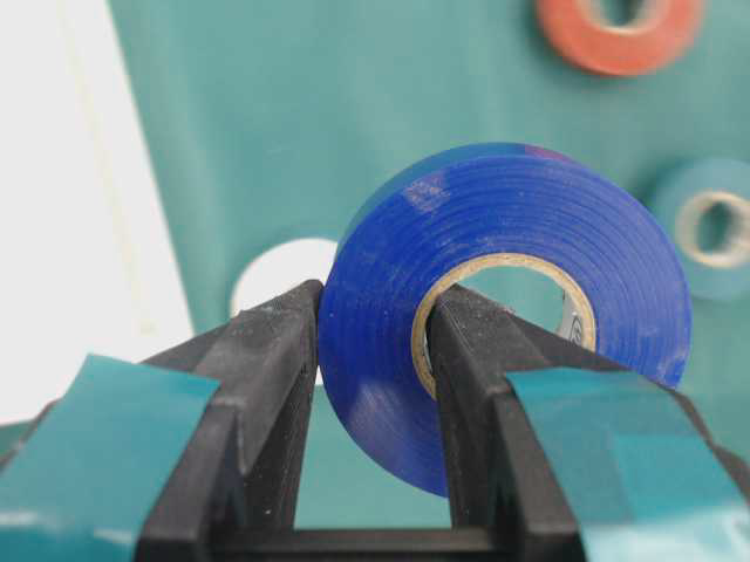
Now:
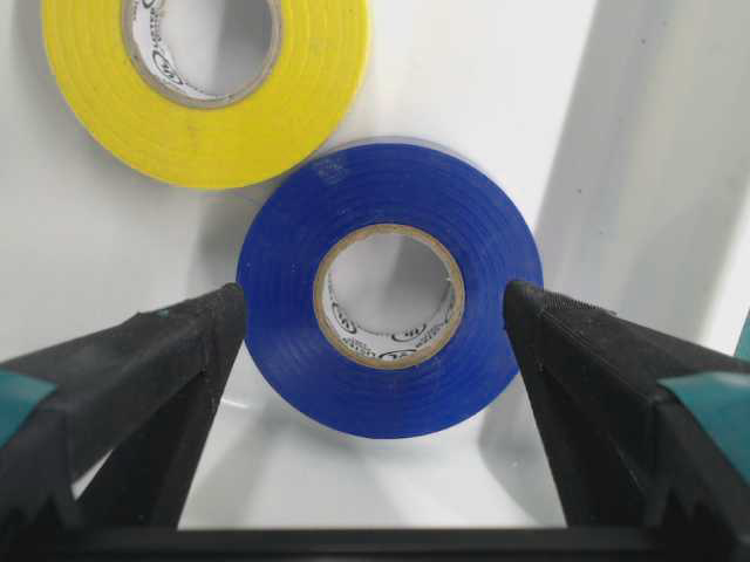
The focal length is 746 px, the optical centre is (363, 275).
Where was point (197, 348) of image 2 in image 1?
on the gripper
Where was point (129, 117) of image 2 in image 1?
out of view
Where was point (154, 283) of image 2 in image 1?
out of view
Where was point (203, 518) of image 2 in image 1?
out of view
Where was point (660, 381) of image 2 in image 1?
on the gripper
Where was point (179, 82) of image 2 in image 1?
out of view
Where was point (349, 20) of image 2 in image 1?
out of view
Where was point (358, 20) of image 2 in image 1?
out of view
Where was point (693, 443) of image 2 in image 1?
on the gripper
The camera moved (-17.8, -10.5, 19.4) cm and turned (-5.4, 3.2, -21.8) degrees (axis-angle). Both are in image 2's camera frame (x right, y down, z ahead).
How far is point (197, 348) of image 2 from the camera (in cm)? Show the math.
Same point in image 1: it moves with the camera, so can't triangulate
Depth by eye ≈ 13.7 cm
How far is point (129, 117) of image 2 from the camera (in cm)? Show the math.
Same point in image 1: out of view, so can't triangulate
Depth by eye ≈ 17.0 cm
